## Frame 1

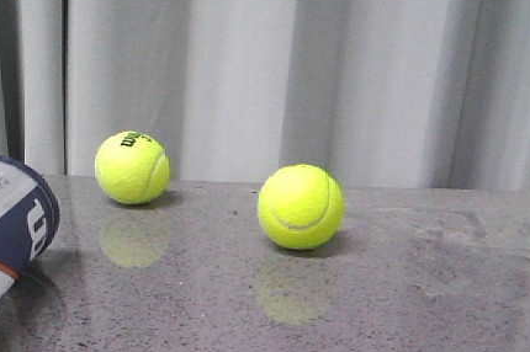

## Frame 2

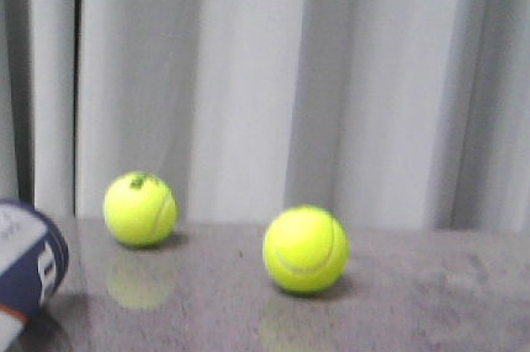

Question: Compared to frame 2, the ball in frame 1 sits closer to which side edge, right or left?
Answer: left

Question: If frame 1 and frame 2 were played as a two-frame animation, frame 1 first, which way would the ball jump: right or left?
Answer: right

